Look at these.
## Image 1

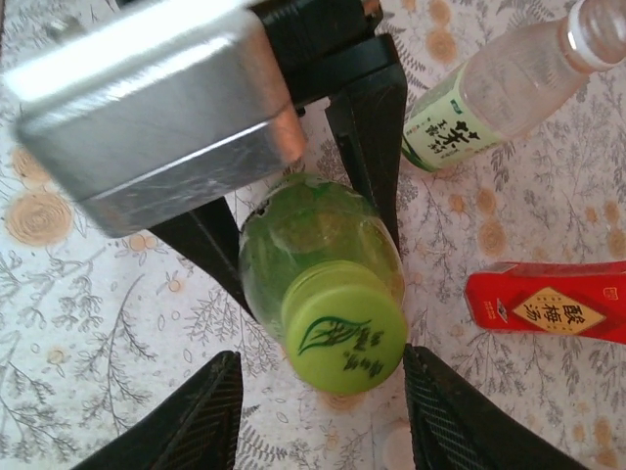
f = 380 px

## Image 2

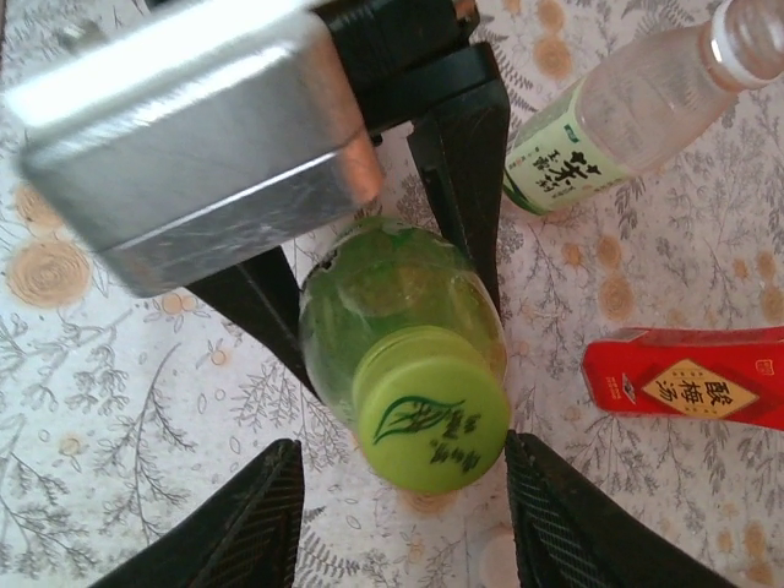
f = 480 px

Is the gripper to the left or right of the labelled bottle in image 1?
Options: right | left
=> left
